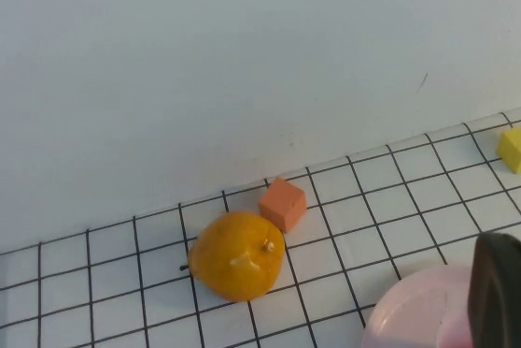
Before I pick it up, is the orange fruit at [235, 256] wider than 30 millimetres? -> Yes.
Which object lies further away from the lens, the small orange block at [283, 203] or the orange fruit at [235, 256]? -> The small orange block.
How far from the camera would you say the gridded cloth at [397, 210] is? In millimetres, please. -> 610 millimetres.
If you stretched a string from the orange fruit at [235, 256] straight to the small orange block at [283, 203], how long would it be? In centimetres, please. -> 9.5 centimetres.
